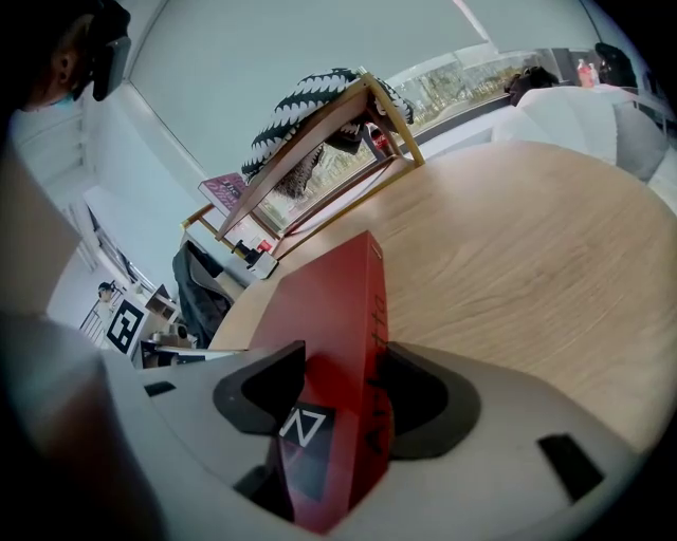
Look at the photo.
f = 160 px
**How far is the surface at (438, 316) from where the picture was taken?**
0.103 metres

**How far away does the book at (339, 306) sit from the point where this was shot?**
0.115 metres

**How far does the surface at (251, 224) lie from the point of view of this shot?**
0.932 metres

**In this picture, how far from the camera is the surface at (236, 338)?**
0.321 metres

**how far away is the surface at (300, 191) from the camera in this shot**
0.657 metres

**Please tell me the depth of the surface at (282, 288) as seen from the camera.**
0.180 metres

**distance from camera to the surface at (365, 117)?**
0.451 metres

